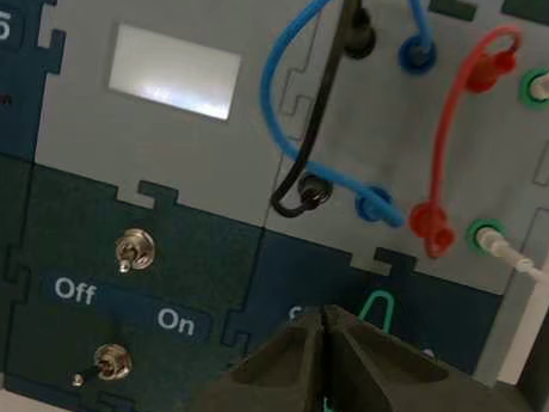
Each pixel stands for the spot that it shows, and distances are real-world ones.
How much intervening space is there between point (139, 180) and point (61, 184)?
3.2 cm

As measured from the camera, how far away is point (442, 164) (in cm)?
18.6

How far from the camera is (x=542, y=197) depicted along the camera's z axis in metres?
0.184

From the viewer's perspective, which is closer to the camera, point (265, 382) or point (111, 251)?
point (265, 382)

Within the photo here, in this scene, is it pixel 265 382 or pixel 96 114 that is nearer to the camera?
pixel 265 382

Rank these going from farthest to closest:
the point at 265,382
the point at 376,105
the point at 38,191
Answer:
the point at 38,191, the point at 376,105, the point at 265,382

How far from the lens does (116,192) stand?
0.204m

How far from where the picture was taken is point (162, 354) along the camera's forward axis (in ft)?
0.700

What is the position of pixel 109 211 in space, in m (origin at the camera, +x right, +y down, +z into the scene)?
(-0.066, 0.003, 0.205)

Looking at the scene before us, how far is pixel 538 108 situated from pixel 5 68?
0.199m

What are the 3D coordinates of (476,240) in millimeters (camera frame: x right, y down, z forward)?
(76, 13, 187)

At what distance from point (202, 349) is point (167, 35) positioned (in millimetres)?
124

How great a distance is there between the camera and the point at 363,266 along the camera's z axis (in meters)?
0.196

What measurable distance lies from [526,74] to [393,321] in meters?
0.104

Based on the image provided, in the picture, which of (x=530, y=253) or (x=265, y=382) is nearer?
(x=265, y=382)

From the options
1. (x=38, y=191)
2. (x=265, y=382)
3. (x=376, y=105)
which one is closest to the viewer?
(x=265, y=382)

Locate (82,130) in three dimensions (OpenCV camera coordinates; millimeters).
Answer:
(-74, -29, 201)

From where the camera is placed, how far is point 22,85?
0.201m

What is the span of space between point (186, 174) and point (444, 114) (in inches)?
3.87

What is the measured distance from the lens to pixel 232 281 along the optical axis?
204 millimetres

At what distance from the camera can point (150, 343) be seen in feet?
0.699

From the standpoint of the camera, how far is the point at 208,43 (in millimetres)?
189

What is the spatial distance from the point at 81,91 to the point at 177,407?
0.446ft
